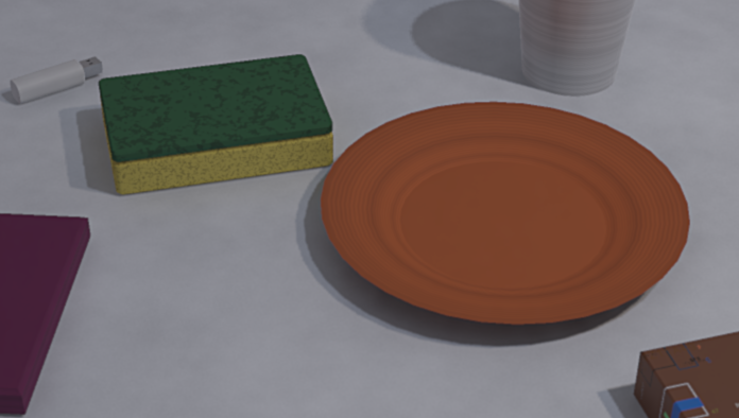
The photo places the plug at pixel column 54, row 79 at a depth of 79 cm.
The sponge at pixel column 215, row 123 has a depth from the camera of 73 cm.
Of the spot at pixel column 589, row 272 and the spot at pixel column 142, row 70, the more distant from the viewpoint is the spot at pixel column 142, row 70.
The range from the camera to the plate at pixel column 504, row 212 is 70 cm.
